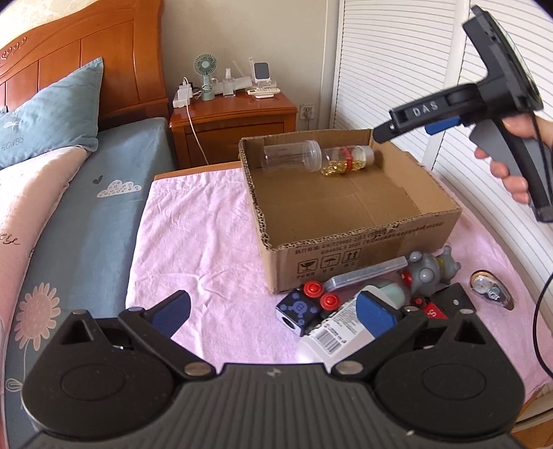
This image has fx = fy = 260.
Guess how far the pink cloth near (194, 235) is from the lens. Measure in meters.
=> about 0.343 m
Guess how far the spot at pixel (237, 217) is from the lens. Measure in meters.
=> about 0.367 m
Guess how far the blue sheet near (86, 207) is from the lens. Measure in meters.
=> about 0.520 m
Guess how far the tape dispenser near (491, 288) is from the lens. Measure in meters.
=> about 0.240 m
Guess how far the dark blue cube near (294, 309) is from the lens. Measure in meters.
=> about 0.237 m
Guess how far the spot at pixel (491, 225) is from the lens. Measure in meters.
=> about 0.479 m
